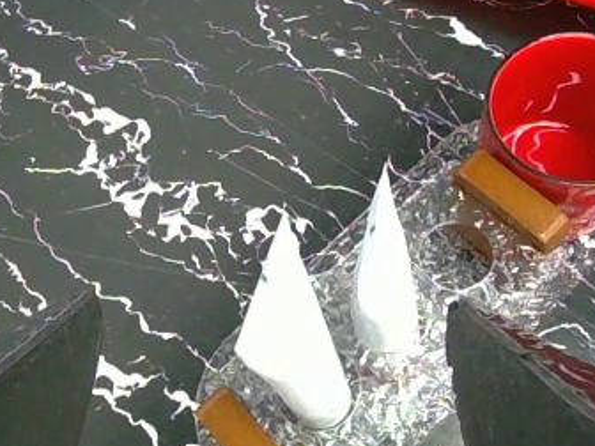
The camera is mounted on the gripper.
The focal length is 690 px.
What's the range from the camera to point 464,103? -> Somewhere near 452mm.
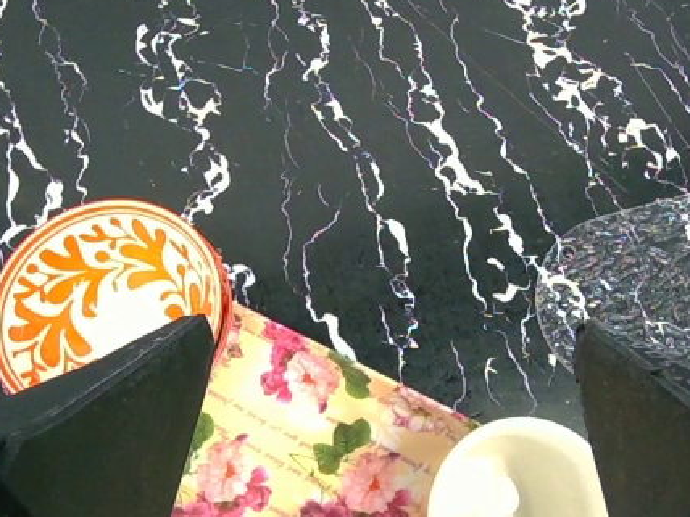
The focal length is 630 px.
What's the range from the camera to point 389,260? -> Somewhere near 396mm.
